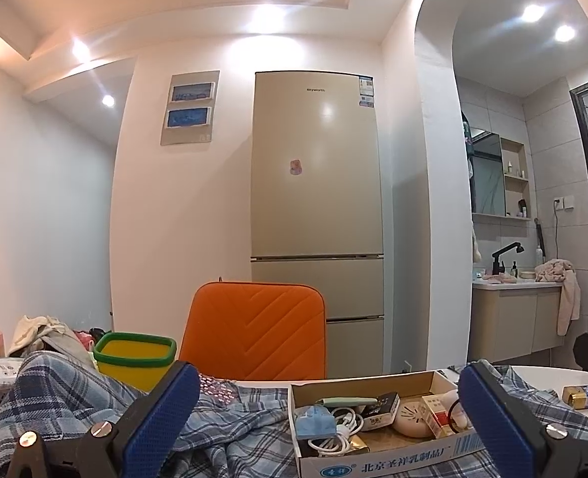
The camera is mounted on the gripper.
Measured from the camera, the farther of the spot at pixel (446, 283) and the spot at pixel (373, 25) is the spot at pixel (373, 25).
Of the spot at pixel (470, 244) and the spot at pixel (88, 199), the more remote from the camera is the spot at pixel (88, 199).
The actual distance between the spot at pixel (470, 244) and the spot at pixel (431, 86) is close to 0.83m.
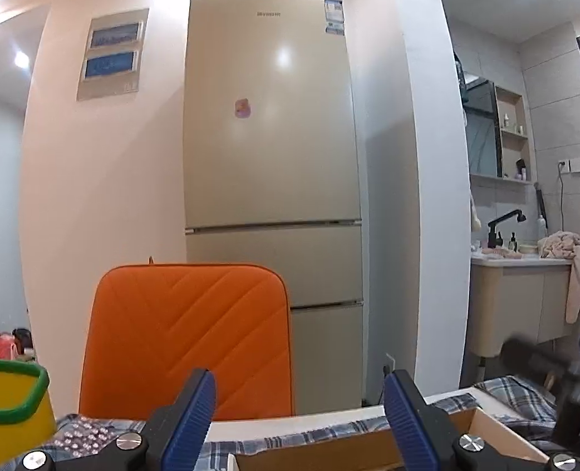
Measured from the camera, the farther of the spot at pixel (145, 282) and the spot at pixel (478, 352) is the spot at pixel (478, 352).
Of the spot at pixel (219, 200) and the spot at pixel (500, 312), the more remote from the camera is the spot at pixel (500, 312).
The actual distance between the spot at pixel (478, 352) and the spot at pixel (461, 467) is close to 1.49m.
